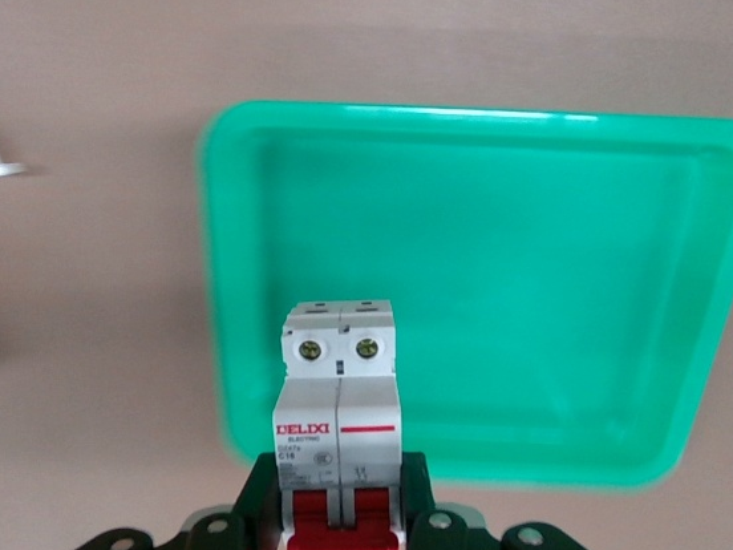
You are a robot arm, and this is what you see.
**Question:** With the breaker located at 337,409 as zero, what's the depth of the surface at 675,433, in cm?
**Answer:** 20

**Question:** Depth estimate for the surface at 102,367, please. Report lengths in cm.
**Answer:** 39

**Question:** How much more distant than the surface at 529,132 is the surface at 429,302, in cm?
**Answer:** 6

